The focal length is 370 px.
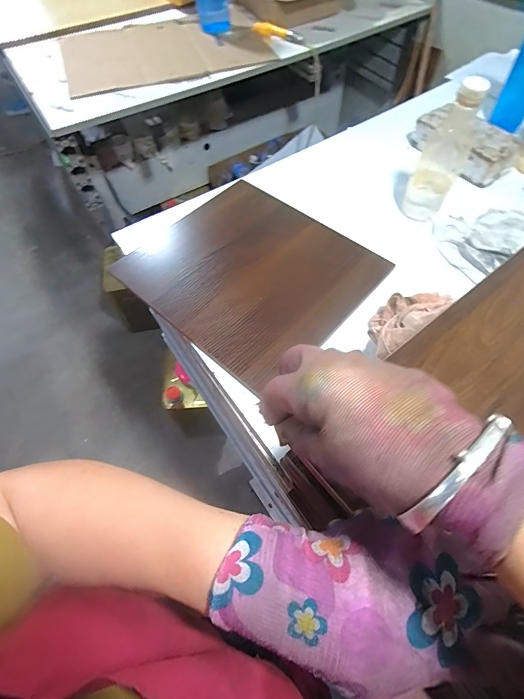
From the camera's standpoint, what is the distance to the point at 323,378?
0.19m

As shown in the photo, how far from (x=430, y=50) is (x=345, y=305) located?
1.45m

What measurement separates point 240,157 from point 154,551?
191.4 centimetres

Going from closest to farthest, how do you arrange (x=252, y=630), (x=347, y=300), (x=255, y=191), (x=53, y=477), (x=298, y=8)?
(x=252, y=630), (x=53, y=477), (x=347, y=300), (x=255, y=191), (x=298, y=8)

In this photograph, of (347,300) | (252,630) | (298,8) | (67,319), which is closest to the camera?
(252,630)

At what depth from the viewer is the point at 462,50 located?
1374 mm

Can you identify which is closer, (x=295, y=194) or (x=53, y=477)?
(x=53, y=477)

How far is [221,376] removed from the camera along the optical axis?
549 millimetres

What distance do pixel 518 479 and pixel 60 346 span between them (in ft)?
6.37

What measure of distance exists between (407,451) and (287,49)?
4.888ft

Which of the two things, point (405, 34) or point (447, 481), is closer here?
point (447, 481)

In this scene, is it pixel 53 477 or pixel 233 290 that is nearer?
pixel 53 477

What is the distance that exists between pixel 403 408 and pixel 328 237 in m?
0.59

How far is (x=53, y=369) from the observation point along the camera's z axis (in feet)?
5.56

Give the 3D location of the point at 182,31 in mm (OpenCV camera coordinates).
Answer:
(-294, -1177, 1364)

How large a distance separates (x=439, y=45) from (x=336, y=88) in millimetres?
520

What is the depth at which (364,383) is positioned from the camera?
0.18 meters

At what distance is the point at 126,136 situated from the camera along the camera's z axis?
1519 millimetres

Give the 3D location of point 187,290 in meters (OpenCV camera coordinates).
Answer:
(-0.129, -0.102, 0.634)

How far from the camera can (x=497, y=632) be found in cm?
19.0

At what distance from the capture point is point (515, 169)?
801 millimetres

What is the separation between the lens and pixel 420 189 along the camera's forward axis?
2.366ft

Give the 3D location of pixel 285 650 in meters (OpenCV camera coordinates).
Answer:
(0.012, 0.150, 0.184)
